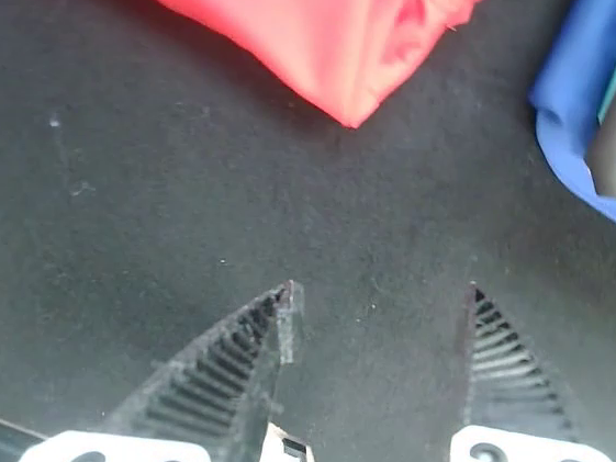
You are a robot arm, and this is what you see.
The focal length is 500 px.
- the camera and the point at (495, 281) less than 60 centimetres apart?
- yes
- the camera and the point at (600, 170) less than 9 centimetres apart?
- no
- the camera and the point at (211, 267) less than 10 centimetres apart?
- no
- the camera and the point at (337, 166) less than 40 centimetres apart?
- yes
